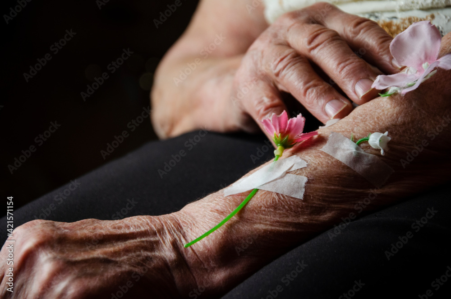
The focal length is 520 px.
Query: For this image, determine the depth of the white medical tape at pixel x=273, y=179.
A) 77.7 centimeters
B) 8.3 centimeters
C) 17.5 centimeters
D) 36.8 centimeters
Result: D)
Query: Test: the pink petal at pixel x=416, y=45 width greater than 2 centimeters?
A) No
B) Yes
Result: B)
Query: In this image, is the white medical tape at pixel x=273, y=179 narrower than 1 centimeter?
A) Yes
B) No
Result: B)
Query: Going by actual dimensions, which is the bigger object here, the green stem at pixel x=228, y=216 or the white medical tape at pixel x=273, y=179?
A) the white medical tape
B) the green stem
Result: B)
Query: What is the depth value of the green stem at pixel x=228, y=216?
A) 255.1 centimeters
B) 132.9 centimeters
C) 36.1 centimeters
D) 69.3 centimeters
Result: C)
